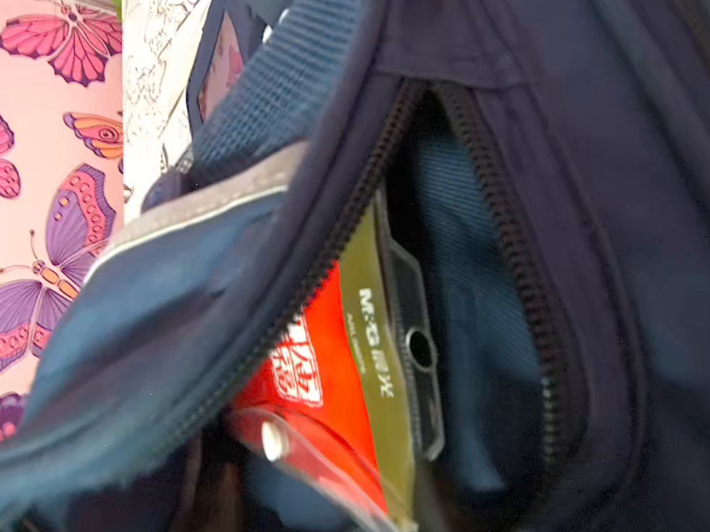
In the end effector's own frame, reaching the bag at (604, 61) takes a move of 5.0 cm to the right, 7.1 cm up and 2.4 cm forward.
